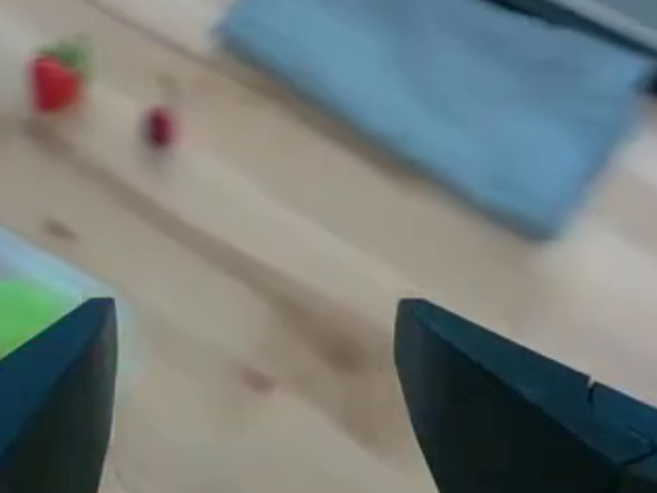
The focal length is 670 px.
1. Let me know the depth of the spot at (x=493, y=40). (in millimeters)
Approximately 435 millimeters.
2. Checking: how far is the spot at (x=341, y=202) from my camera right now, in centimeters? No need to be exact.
Approximately 40 centimeters.
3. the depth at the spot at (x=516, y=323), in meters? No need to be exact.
Approximately 0.38 meters.
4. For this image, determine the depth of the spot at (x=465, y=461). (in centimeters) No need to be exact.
Approximately 9 centimeters.
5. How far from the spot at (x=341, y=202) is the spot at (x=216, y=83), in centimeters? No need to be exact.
Approximately 11 centimeters.
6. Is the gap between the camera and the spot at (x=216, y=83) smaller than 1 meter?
Yes.
